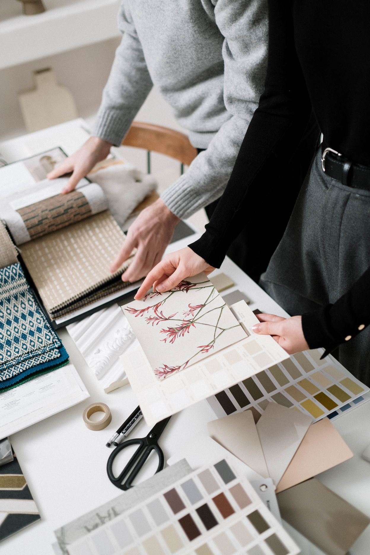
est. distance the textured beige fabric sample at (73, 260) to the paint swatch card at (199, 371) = 47cm.
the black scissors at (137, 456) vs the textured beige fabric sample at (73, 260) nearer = The black scissors.
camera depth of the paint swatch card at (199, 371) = 91cm.
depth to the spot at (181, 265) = 103cm.
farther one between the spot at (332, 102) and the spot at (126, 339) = The spot at (126, 339).
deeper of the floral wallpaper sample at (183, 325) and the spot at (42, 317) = The spot at (42, 317).
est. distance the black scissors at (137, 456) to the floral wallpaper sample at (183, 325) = 22cm.
